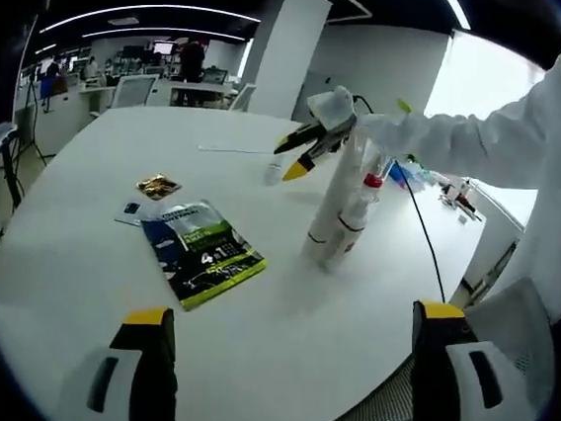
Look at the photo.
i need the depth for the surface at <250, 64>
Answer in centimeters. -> 258.0 cm.
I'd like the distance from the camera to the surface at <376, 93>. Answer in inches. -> 93.5 in.
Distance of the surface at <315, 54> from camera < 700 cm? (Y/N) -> Y.
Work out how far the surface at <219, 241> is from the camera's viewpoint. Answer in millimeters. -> 266 mm.
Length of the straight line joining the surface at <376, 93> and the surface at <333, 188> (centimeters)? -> 297.7 cm.
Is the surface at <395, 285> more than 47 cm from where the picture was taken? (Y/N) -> N.
